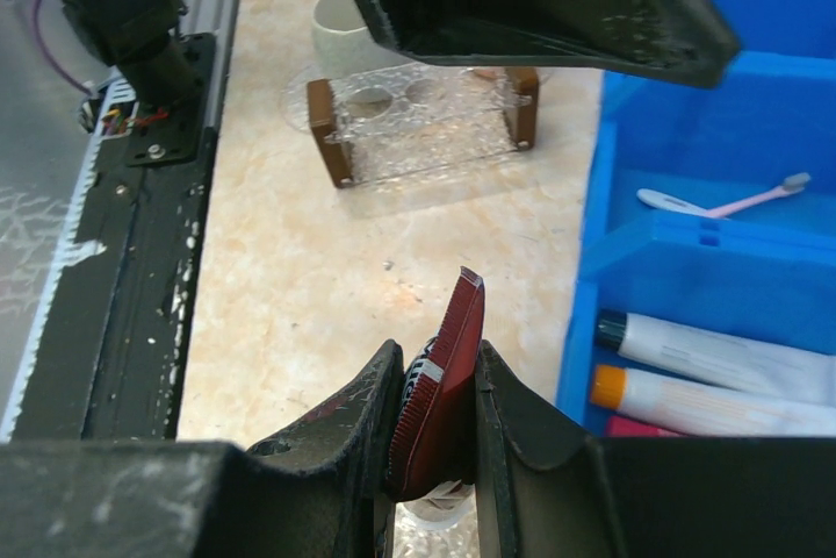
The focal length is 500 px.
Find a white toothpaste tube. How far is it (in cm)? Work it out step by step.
Location: (755, 366)
Endpoints: (717, 384), (728, 335)
Size in the image = √((728 - 717)² + (384 - 335)²) = 50 px
True size ≈ 3.4 cm
Distance = focal length × true size / size in the image = 500 × 3.4 / 50 = 34.0 cm
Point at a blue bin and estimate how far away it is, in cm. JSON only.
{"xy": [758, 276], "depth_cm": 29.1}
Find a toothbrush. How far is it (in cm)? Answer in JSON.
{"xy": [795, 180], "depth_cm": 40.0}
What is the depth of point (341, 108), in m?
0.42
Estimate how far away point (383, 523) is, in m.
0.10
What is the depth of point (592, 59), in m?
0.12
